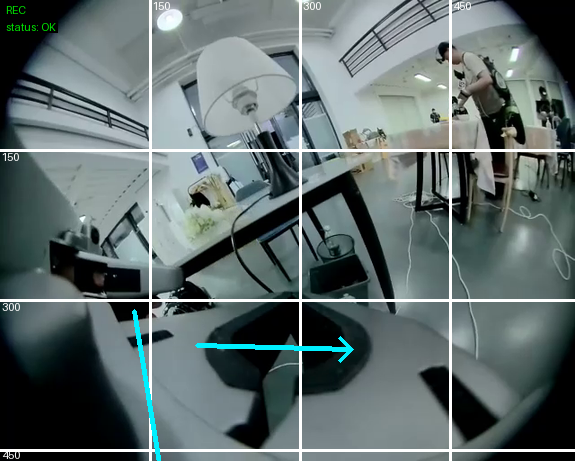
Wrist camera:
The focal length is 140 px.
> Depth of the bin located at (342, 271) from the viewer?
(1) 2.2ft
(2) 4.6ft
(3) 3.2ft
1
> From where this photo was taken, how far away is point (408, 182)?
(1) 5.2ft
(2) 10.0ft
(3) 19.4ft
1
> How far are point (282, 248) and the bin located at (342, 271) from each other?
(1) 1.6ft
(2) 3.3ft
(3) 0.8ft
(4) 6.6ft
2
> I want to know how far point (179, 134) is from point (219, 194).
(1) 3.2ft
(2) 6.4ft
2
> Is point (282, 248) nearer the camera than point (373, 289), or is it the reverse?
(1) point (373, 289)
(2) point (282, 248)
1
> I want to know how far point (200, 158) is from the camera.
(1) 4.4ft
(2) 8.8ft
2
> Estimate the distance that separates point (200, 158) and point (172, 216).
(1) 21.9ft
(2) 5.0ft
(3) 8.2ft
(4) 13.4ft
2
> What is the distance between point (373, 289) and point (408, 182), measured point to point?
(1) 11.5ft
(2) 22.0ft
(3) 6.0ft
3
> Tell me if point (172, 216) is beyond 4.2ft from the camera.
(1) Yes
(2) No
1
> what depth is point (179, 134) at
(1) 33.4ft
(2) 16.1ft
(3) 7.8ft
3
